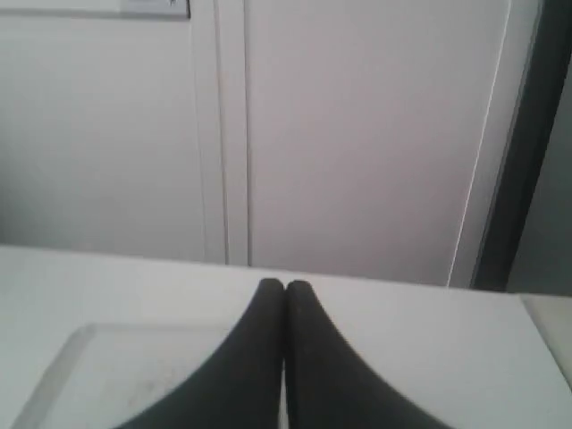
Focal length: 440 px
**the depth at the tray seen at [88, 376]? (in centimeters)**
Approx. 51.4 centimeters

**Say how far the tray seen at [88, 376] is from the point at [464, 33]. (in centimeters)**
Approx. 92.4 centimeters

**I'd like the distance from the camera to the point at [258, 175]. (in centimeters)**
Approx. 114.8 centimeters

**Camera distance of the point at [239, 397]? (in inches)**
Approx. 2.6 inches

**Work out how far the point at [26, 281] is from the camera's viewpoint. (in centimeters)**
Approx. 68.0 centimeters

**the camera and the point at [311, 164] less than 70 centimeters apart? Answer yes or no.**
No

